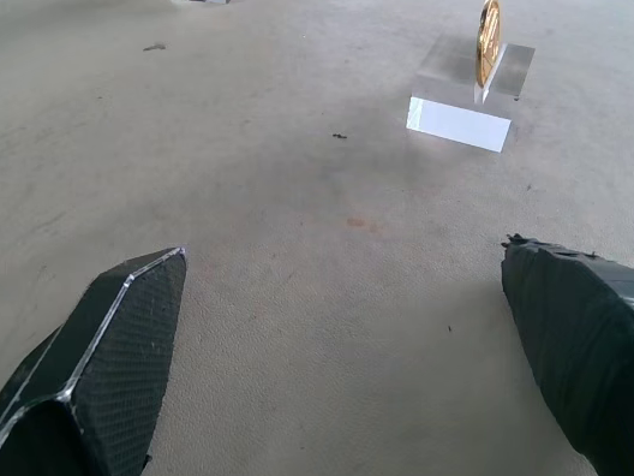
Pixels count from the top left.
<question>What's the as-the-crow-flies distance from point [287, 207] to point [21, 164]? Give it in meters. Number only.</question>
<answer>0.081</answer>
<question>the depth at point [90, 71]? Give it in meters. Number only.</question>
<answer>0.167</answer>
<question>Please tell me the depth of point [582, 84] as seen from the camera. Give it in meters. Number only.</question>
<answer>0.161</answer>
<question>Find the depth of point [455, 286]. Give it in meters. Number only.</question>
<answer>0.104</answer>
<question>Measure how far point [90, 71] and point [414, 236] are from each other. Give it in meters. Number only.</question>
<answer>0.134</answer>
<question>Estimate the real-world distance between point [455, 286] and point [93, 168]. Give it in meters. Number only.</question>
<answer>0.101</answer>
<question>At what distance from the camera does point [21, 164] appear? Give it in meters. Number only.</question>
<answer>0.132</answer>
